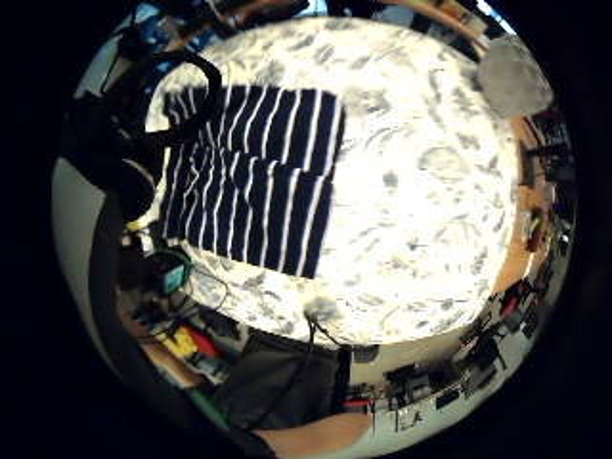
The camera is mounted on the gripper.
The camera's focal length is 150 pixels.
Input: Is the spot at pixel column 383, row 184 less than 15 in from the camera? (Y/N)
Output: Y
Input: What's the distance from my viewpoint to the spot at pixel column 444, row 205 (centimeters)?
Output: From the lens, the spot at pixel column 444, row 205 is about 16.1 cm away.
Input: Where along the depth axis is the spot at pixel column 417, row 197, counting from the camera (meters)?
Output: The estimated depth of the spot at pixel column 417, row 197 from the camera is 0.169 m.
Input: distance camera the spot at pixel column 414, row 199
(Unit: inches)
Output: The spot at pixel column 414, row 199 sits 6.7 in from the camera.
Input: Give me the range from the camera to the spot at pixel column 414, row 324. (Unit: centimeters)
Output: Relative to the camera, the spot at pixel column 414, row 324 sits at a depth of 24.0 cm.
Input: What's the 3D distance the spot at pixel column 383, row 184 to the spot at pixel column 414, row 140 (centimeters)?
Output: The actual distance between the spot at pixel column 383, row 184 and the spot at pixel column 414, row 140 is close to 6.9 cm.
